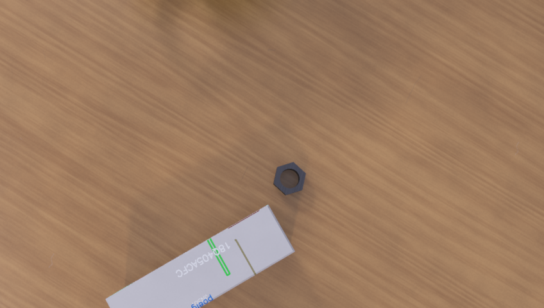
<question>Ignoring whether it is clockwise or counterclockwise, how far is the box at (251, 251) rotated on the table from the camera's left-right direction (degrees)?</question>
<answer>About 30 deg</answer>
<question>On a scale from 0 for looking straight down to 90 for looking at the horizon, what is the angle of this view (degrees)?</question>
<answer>About 6 deg</answer>
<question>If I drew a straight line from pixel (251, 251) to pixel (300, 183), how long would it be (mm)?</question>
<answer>About 54 millimetres</answer>
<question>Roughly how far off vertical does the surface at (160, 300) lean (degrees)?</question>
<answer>About 90 deg</answer>
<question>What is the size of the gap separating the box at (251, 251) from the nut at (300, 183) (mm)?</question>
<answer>About 11 millimetres</answer>
